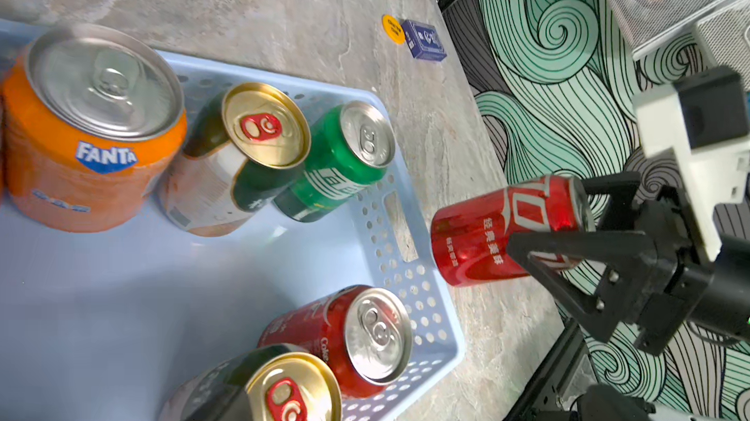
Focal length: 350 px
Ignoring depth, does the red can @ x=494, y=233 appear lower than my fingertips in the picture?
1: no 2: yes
1: no
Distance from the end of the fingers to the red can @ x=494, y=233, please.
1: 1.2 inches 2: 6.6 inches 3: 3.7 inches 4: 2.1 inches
2: 6.6 inches
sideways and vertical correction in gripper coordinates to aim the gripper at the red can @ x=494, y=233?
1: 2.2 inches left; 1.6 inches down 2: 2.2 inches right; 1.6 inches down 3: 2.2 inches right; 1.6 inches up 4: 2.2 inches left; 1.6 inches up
2: 2.2 inches right; 1.6 inches down
